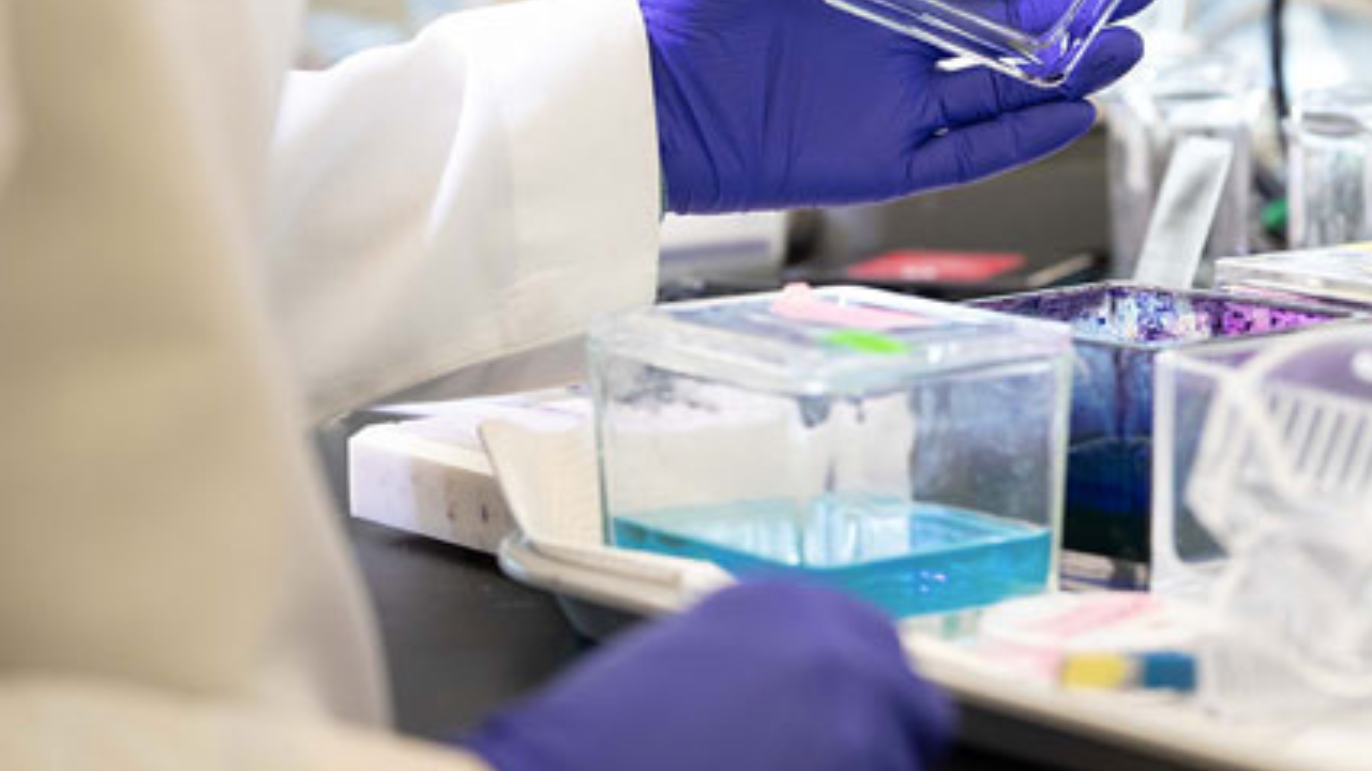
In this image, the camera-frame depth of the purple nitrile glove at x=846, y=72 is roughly 53.1 inches.
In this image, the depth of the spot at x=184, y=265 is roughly 36.7 inches.
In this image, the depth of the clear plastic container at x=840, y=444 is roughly 40.7 inches.
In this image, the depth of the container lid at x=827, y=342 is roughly 41.4 inches.
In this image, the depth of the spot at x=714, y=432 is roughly 42.0 inches.
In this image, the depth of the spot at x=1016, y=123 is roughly 54.1 inches.
